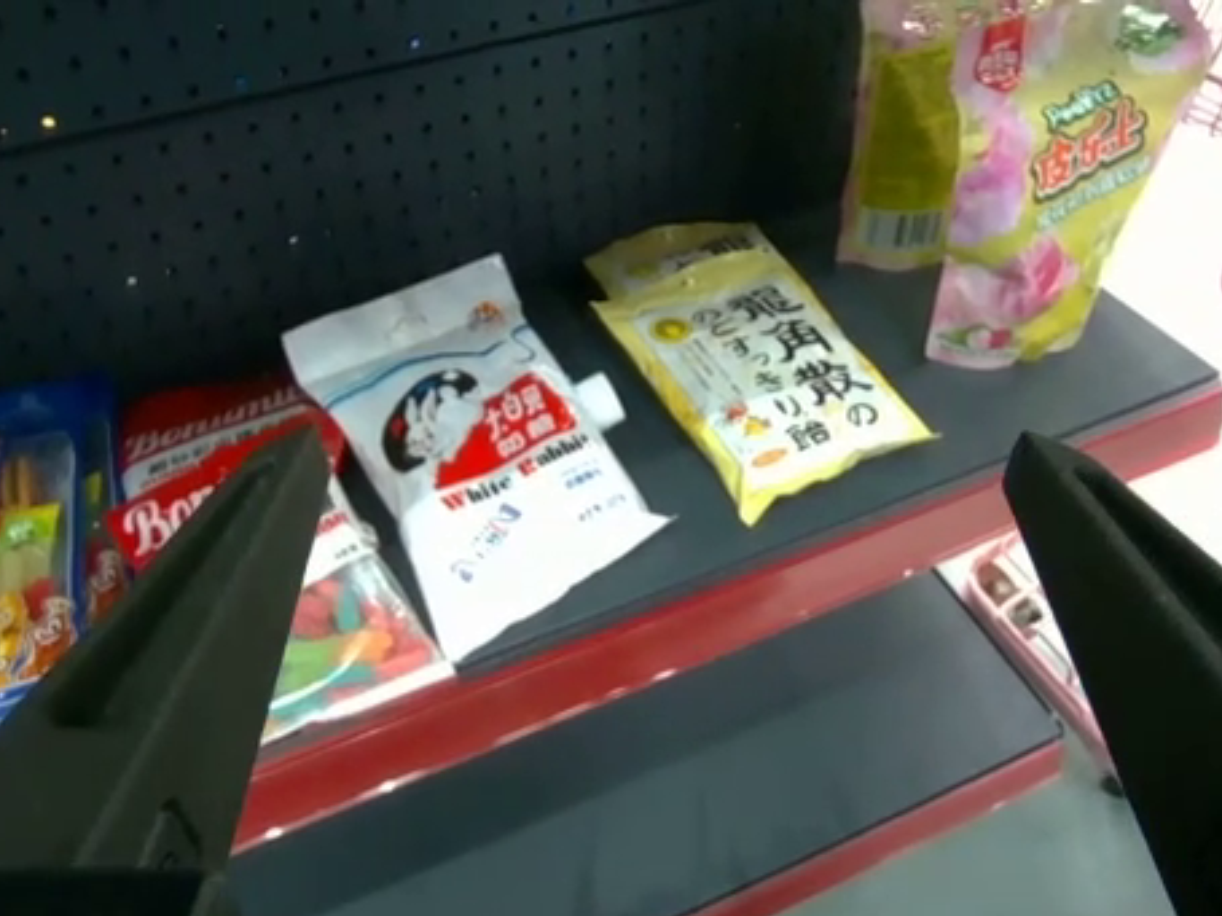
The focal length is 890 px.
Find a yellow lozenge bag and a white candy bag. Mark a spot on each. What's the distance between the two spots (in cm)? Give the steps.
Yellow lozenge bag: pixel (772, 388), depth ≈ 51.8 cm
White candy bag: pixel (441, 388), depth ≈ 49.2 cm
Gap in the image plane ≈ 18.9 cm
Depth gap = 51.8 - 49.2 = 2.6 cm
Distance = sqrt(gap in the image plane^2 + depth gap^2) = sqrt(18.9^2 + 2.6^2) = 19.1 cm
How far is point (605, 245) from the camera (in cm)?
64.3
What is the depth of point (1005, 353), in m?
0.558
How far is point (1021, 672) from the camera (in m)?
0.842
